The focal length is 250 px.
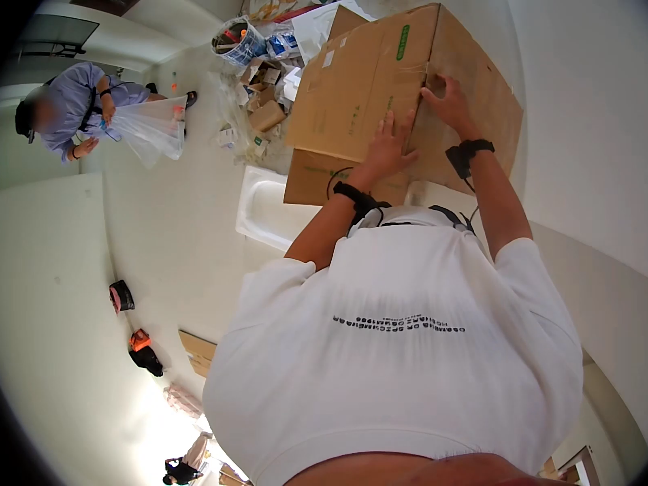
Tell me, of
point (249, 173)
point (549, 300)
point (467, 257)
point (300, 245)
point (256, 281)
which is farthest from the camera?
point (249, 173)

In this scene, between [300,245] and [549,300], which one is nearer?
[549,300]

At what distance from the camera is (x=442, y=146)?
0.527 meters

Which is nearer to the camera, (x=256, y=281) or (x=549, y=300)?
(x=549, y=300)

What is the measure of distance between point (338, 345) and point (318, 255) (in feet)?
0.676

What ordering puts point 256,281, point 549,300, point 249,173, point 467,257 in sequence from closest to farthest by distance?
point 549,300 → point 467,257 → point 256,281 → point 249,173

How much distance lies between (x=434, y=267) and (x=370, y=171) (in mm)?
222

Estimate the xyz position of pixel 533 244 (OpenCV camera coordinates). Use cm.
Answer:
(30.3, 0.7, 27.0)

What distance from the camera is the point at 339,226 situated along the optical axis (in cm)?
44.3

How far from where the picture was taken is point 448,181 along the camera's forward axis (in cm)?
59.2

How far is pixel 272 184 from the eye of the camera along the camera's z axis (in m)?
1.655

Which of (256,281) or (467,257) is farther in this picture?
(256,281)

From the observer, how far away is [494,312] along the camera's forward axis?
0.743 ft

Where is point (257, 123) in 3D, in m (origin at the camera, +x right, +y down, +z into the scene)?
(-0.432, -0.738, 1.398)

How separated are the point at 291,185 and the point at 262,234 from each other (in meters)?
0.725

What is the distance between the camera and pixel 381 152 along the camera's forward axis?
1.515 feet

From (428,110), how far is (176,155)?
1419mm

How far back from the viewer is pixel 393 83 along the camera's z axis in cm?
50.4

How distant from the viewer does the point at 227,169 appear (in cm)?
164.2

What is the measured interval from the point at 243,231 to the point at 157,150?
0.825 meters

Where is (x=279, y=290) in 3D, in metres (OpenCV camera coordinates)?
(-0.066, 0.069, 0.354)

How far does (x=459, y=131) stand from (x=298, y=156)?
0.695 meters

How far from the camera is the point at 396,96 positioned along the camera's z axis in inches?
19.63
